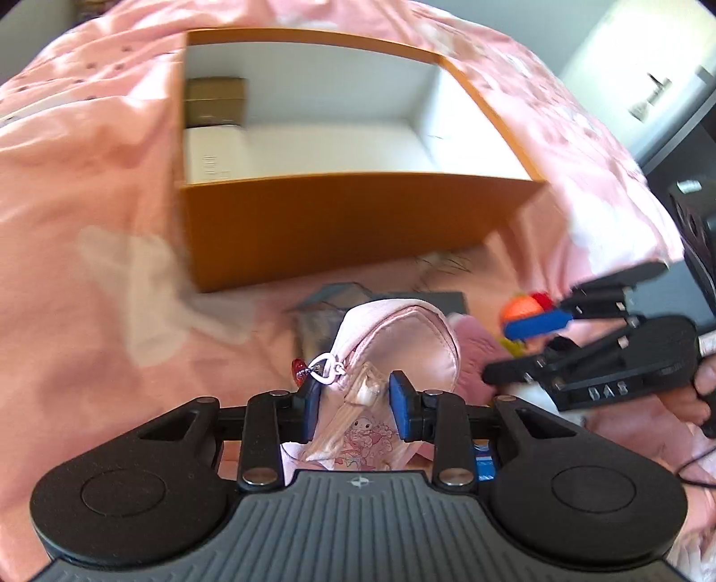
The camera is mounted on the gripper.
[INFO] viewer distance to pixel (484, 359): 9.3 inches.
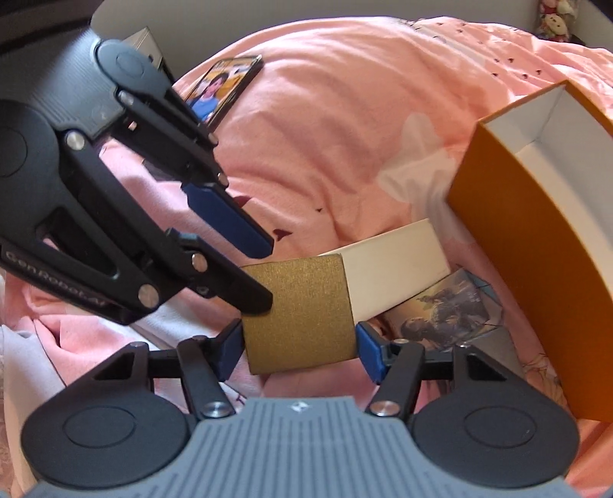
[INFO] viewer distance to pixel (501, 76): 12.3 inches.
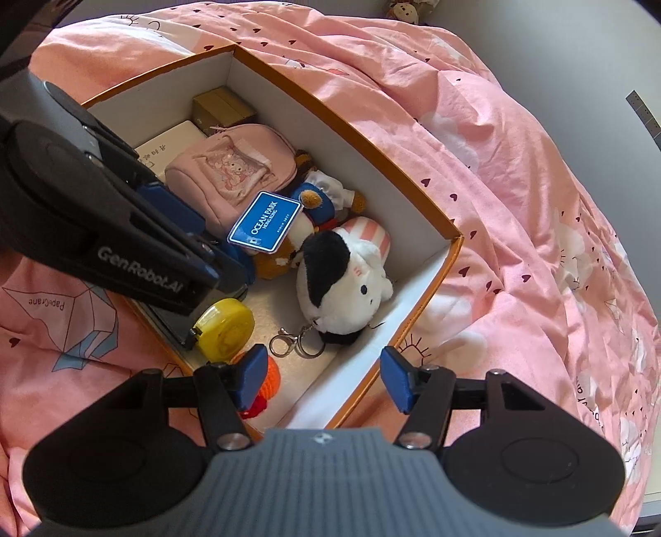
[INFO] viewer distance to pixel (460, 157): 19.0 inches.
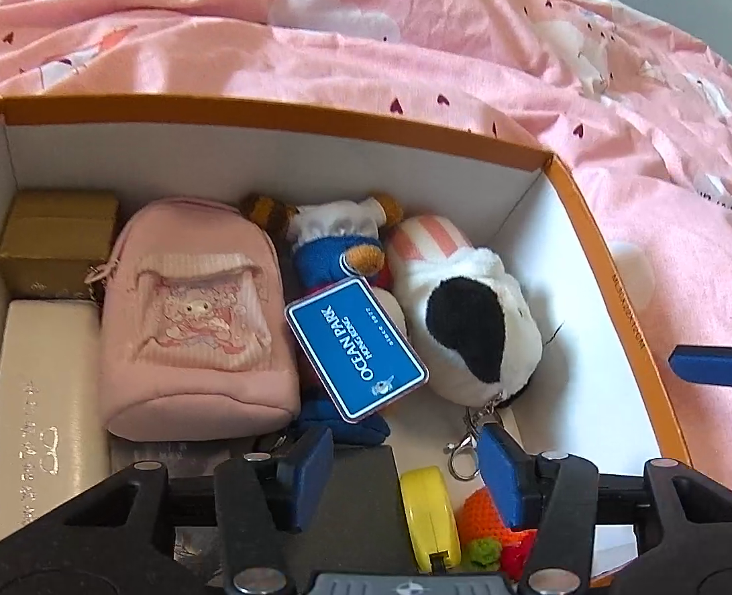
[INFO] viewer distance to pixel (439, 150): 9.1 inches.
